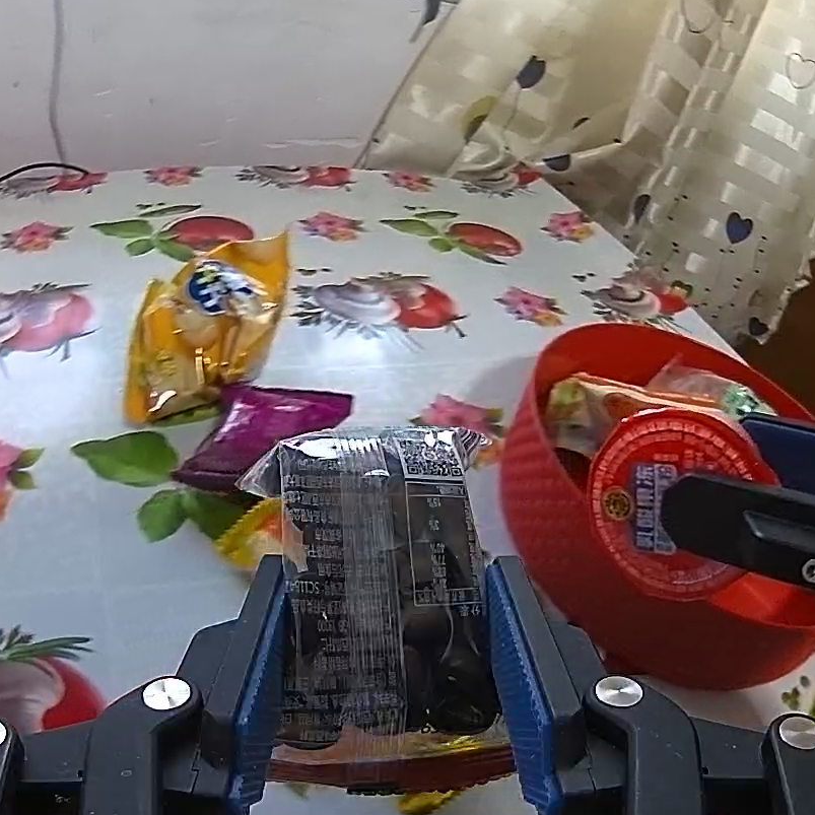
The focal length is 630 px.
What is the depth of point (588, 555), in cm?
22.8
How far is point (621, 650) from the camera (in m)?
0.23
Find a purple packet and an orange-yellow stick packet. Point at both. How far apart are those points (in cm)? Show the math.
Purple packet: at (262, 415), depth ≈ 26.3 cm
Orange-yellow stick packet: at (205, 328), depth ≈ 28.6 cm
Offset across the image ≈ 5.3 cm
Depth offset = 28.6 - 26.3 = 2.3 cm
Total distance = sqrt(offset across the image^2 + depth offset^2) = sqrt(5.3^2 + 2.3^2) = 5.8 cm
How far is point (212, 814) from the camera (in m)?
0.07
